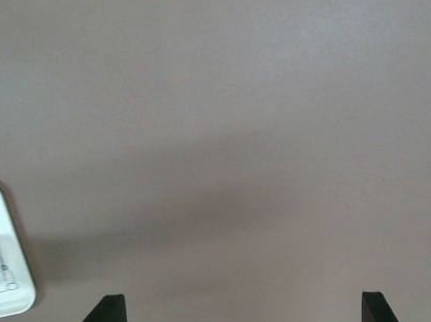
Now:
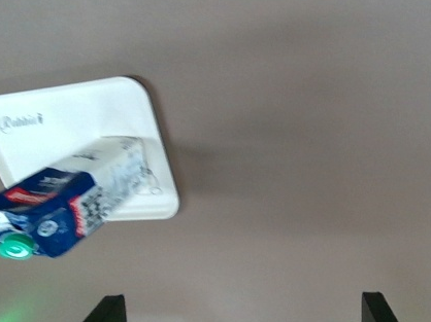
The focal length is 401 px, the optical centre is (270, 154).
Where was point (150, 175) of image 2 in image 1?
[5, 271]
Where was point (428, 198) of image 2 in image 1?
[255, 257]
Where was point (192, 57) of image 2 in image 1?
[42, 159]
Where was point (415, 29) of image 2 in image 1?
[218, 125]
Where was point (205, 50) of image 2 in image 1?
[54, 153]
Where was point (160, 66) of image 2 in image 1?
[13, 168]
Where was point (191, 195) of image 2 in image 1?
[49, 287]
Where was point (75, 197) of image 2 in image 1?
out of view
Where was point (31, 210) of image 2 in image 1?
out of view
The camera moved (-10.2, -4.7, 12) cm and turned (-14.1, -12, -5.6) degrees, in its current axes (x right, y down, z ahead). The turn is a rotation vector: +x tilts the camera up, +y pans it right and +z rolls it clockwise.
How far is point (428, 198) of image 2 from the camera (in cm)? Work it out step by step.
In image 1: (255, 257)
Lens distortion: small
With the camera's turn undone = (255, 257) rotated by (14.1, 12, 5.6) degrees = (334, 159)
Disparity in x = 334 - 428 = -94 px
Pixels from centre = 334 - 270 = 64 px
Depth = (focal length × move right - pixels from centre × move ahead) / disparity = (401 × (-10.2) - 64 × 12) / (-94) = (-4090.2 - 768) / (-94) = -4858.2 / (-94) = 51.7 cm
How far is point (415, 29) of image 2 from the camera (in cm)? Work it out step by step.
In image 1: (218, 125)
Lens distortion: small
With the camera's turn undone = (218, 125) rotated by (14.1, 12, 5.6) degrees = (310, 21)
Disparity in x = 310 - 415 = -105 px
Pixels from centre = 310 - 270 = 40 px
Depth = (focal length × move right - pixels from centre × move ahead) / disparity = (401 × (-10.2) - 40 × 12) / (-105) = (-4090.2 - 480) / (-105) = -4570.2 / (-105) = 43.5 cm
